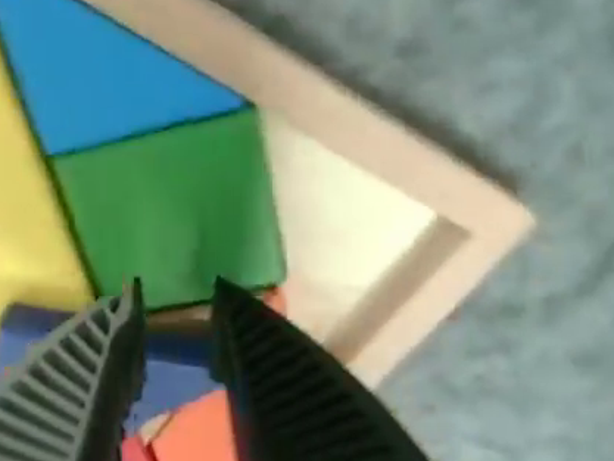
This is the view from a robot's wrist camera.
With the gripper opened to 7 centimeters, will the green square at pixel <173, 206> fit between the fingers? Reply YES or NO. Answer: YES
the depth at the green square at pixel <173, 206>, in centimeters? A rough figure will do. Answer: 13 centimeters
